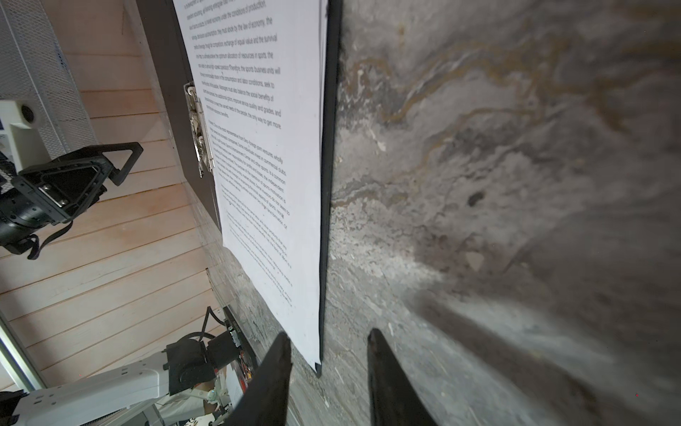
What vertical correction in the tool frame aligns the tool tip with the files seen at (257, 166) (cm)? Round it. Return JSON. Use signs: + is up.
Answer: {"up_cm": 3}
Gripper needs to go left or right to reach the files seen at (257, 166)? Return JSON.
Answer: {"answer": "left"}
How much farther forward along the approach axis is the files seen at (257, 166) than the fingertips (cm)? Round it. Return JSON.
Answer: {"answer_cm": 11}
